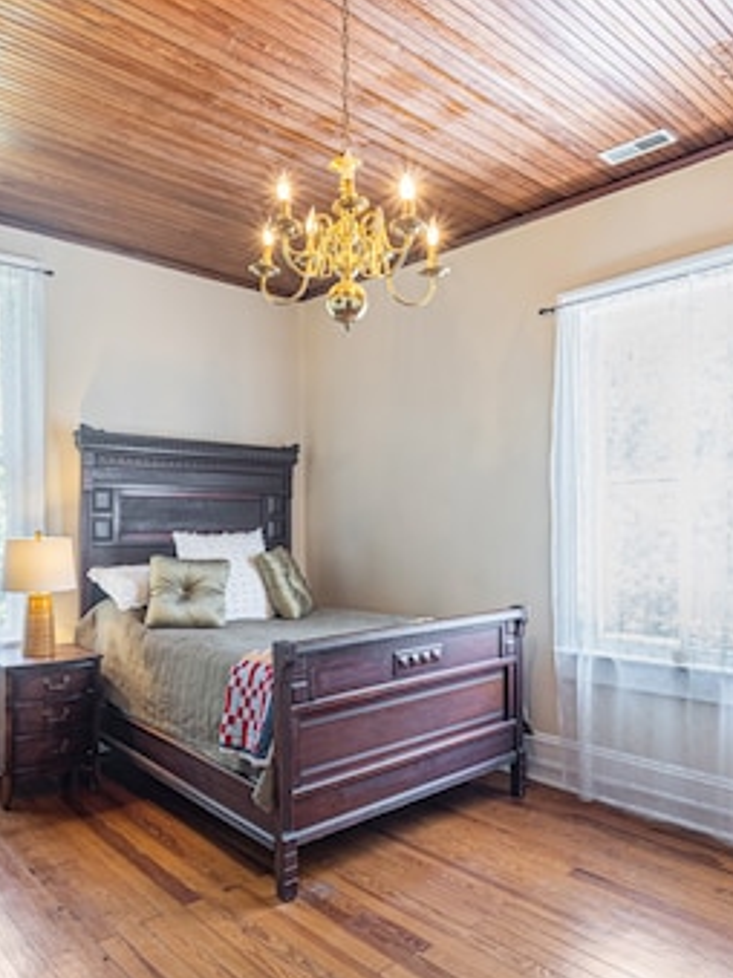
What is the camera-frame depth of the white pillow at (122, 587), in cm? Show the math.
Edges: (87, 574), (150, 574)
Physical size across the line of sight ~ 34.3 cm
Apparent size = 150 - 87 = 63 px
Focal length ~ 760 px
Depth = focal length * physical size / apparent size = 760 * 34.3 / 63 = 413.8 cm
